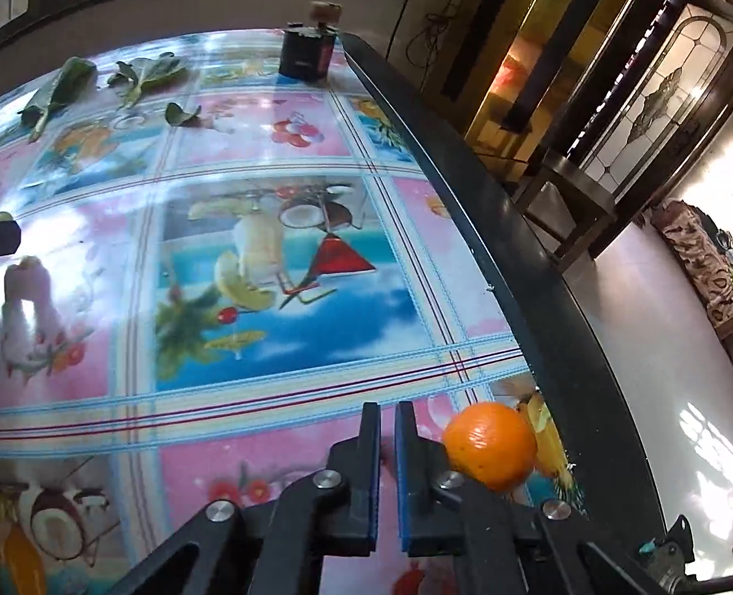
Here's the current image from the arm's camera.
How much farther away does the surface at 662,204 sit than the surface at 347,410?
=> Depth difference is 214.2 centimeters.
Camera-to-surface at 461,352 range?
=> That's 15.8 centimeters.
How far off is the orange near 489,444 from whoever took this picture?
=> Depth: 10.1 centimeters.
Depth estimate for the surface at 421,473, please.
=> About 7.8 centimeters.
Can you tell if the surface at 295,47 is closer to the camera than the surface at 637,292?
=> Yep
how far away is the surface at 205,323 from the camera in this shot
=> Depth: 13.7 centimeters.
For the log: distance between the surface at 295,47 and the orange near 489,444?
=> About 38.4 centimeters.
